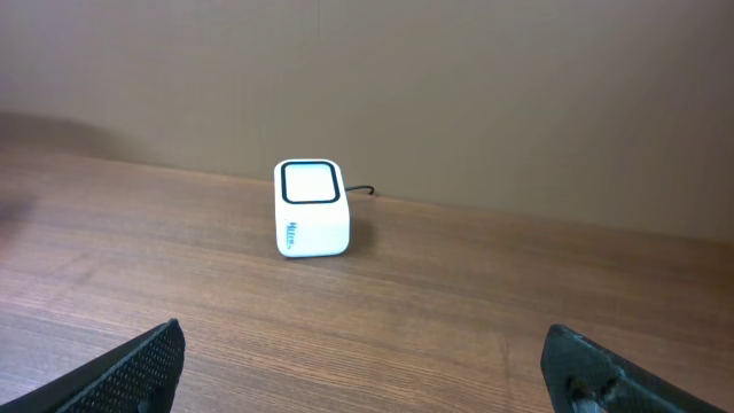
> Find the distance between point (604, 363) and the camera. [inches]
2.8 in
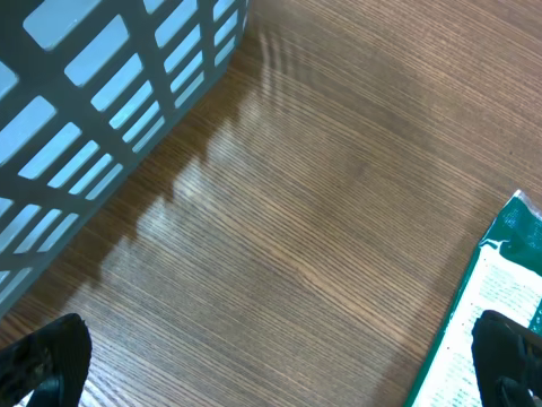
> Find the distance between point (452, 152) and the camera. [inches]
10.9 in
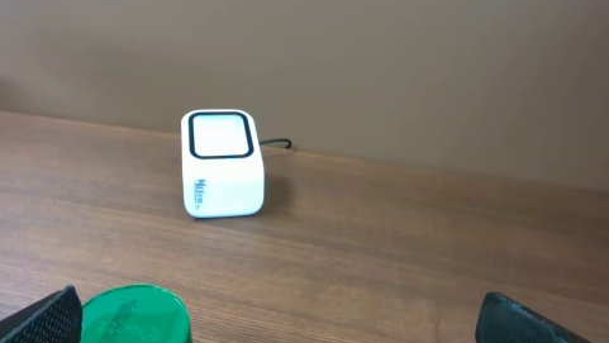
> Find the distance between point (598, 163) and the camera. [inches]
23.2 in
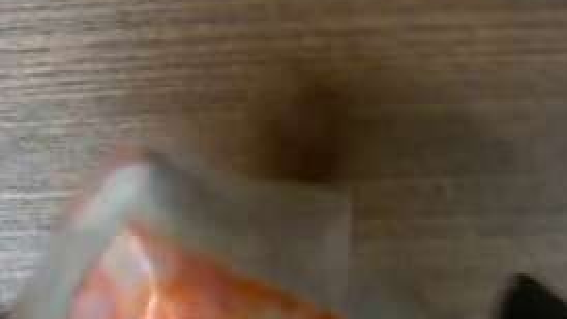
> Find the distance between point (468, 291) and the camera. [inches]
5.5 in
